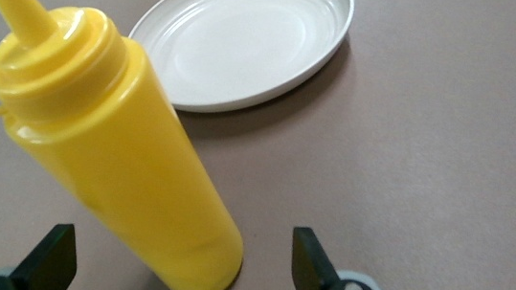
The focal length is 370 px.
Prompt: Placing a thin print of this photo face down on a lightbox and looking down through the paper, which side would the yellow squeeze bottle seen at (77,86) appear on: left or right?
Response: right

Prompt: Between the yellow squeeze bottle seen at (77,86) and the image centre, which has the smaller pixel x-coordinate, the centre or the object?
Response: the object

